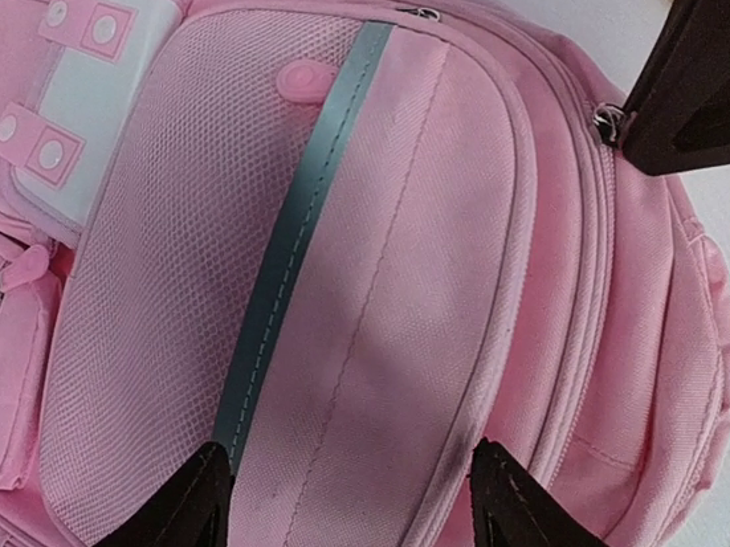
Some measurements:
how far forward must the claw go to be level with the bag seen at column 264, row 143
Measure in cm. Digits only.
5.9
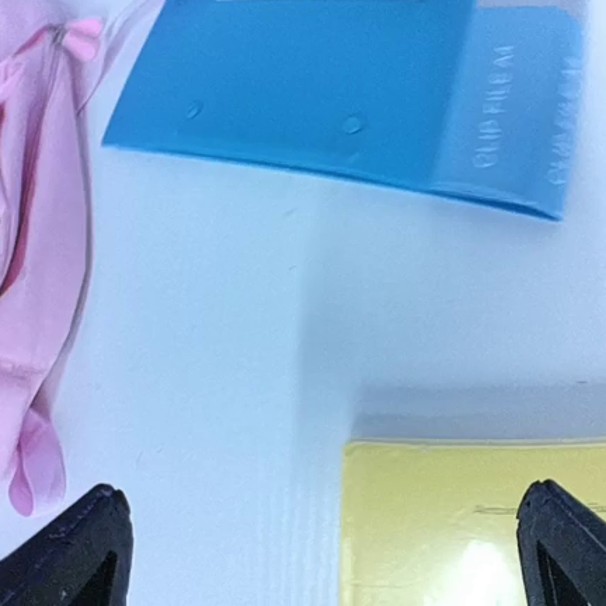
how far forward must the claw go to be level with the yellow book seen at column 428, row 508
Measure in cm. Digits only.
3.8
